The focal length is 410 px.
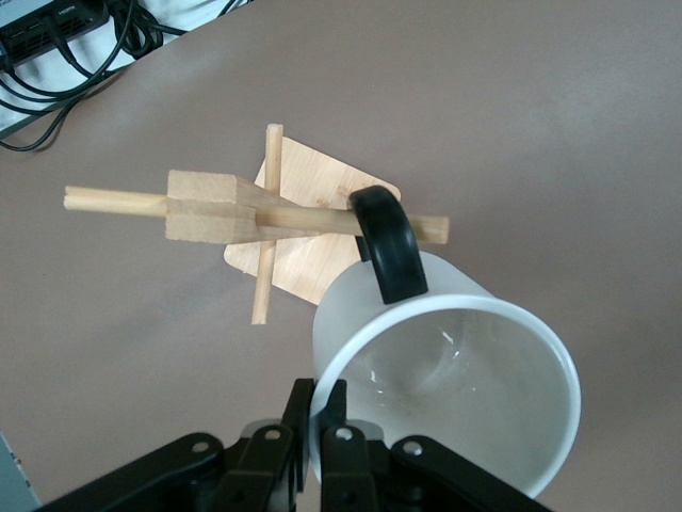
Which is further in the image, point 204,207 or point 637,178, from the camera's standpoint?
point 637,178

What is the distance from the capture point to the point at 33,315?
0.506 metres

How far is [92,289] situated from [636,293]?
0.649 meters

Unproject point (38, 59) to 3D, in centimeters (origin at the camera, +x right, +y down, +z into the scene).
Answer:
(-36.7, -24.2, 49.2)

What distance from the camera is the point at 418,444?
0.110 metres

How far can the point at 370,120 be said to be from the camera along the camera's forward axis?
0.480 metres

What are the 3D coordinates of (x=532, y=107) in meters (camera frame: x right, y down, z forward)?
(0.216, -0.177, 0.472)

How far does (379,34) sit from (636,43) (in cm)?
29.1

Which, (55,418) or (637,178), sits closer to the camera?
(637,178)

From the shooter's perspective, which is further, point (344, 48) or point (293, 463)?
point (344, 48)

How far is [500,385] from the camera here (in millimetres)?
188

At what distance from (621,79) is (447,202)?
24.2cm

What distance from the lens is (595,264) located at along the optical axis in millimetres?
476

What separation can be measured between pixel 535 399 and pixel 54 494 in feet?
1.995

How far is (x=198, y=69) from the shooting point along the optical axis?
1.595 ft

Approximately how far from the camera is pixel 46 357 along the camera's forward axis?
1.663 ft

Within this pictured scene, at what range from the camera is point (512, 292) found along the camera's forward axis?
48.1 cm
